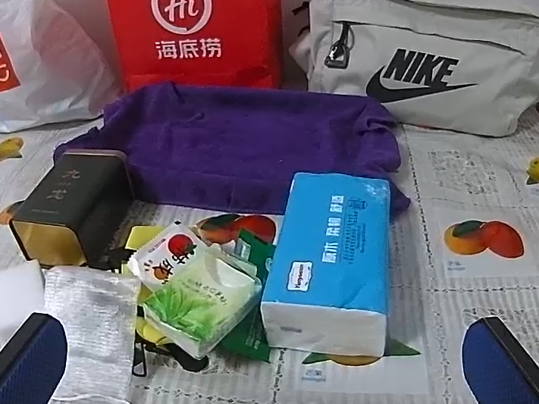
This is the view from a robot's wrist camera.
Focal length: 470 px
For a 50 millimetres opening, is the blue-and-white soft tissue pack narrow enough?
No.
